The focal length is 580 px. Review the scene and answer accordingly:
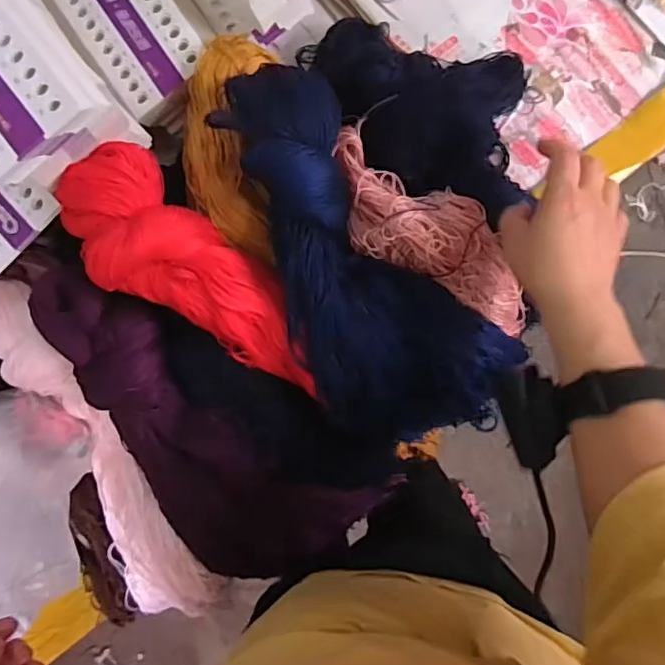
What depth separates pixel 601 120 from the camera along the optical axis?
1.771 feet

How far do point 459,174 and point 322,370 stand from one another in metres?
0.203

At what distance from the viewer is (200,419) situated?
50.0cm

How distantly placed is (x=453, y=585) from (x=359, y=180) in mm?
336

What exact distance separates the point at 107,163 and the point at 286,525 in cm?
34.5

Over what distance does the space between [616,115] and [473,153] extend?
6.31 inches

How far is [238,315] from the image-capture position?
465 mm

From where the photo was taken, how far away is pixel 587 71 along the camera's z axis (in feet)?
1.752

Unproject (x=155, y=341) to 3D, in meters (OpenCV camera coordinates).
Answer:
(-0.146, 0.006, 0.478)

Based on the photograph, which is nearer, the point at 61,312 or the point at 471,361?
the point at 61,312

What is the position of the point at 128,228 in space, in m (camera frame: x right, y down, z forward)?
(-0.152, -0.078, 0.425)

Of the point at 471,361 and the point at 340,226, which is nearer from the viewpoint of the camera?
the point at 340,226

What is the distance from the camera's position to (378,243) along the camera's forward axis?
0.486 meters

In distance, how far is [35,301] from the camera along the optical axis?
462mm

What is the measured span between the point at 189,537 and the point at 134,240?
273 mm

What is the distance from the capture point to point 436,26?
0.535m

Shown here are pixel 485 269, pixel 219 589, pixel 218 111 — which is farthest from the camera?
pixel 219 589

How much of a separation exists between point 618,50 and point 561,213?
233 mm

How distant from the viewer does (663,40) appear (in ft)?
1.738

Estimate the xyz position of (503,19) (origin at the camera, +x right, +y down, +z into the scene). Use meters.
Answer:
(0.159, -0.293, 0.531)

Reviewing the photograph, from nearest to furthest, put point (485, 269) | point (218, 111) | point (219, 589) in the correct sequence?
point (218, 111)
point (485, 269)
point (219, 589)

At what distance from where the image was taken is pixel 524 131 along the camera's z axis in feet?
1.773

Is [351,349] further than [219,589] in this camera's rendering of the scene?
No
